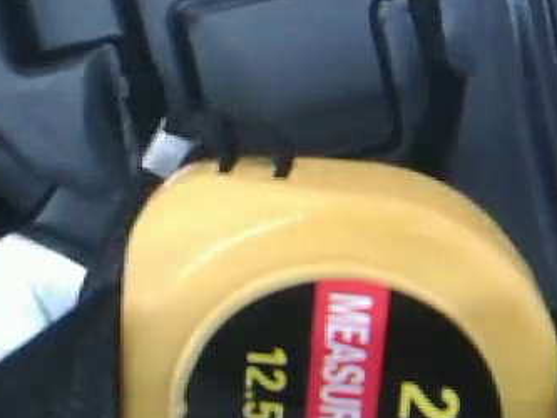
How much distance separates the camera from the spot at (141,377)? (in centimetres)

10.8 centimeters.

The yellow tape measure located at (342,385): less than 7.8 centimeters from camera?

No.

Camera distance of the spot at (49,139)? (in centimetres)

15.7 centimeters.

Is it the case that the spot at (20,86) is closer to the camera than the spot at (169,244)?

No.

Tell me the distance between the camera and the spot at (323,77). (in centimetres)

16.9 centimeters.

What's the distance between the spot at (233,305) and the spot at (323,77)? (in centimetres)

7.8 centimeters.

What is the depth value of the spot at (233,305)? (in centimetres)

10.3 centimeters.

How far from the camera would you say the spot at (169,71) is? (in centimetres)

16.7 centimeters.

